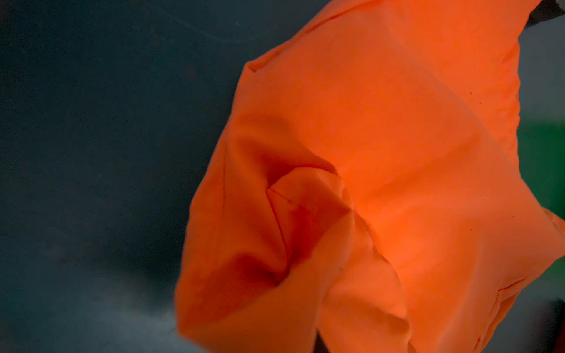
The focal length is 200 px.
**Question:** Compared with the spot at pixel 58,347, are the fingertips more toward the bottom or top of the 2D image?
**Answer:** top

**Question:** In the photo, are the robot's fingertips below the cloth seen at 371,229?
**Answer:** yes

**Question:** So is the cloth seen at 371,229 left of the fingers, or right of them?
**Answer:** right

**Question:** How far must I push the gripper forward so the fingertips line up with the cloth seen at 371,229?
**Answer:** ~43 millimetres

